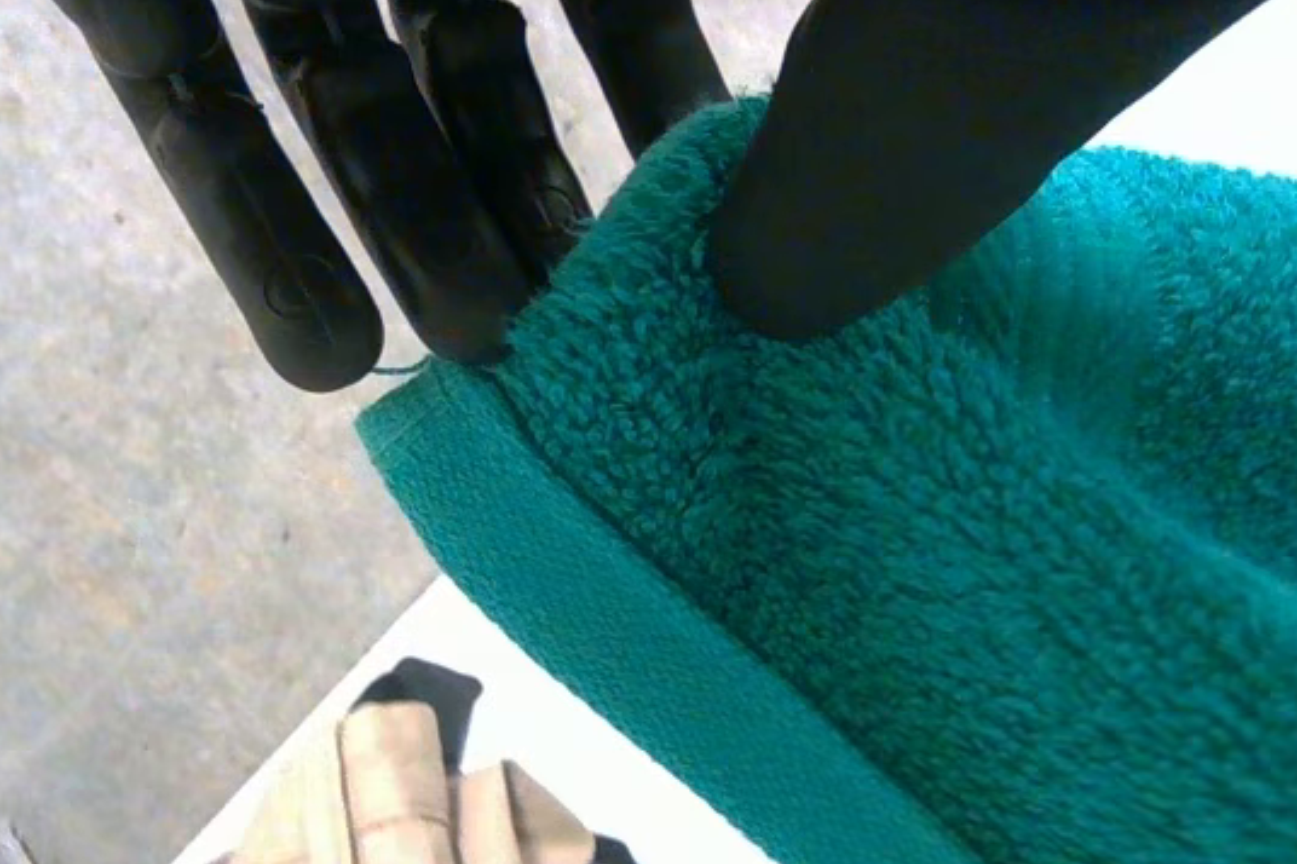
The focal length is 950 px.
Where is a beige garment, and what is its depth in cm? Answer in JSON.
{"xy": [407, 848], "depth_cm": 26.6}
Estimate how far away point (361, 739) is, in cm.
28.7
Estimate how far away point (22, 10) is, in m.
0.56
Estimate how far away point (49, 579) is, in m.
0.58
